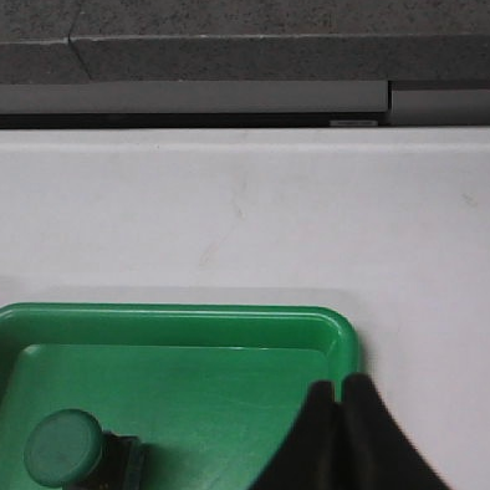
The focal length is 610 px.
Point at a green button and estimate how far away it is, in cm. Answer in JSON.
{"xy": [62, 452], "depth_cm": 30.0}
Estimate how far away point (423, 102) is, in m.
0.482
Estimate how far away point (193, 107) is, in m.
0.505
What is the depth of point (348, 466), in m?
0.087
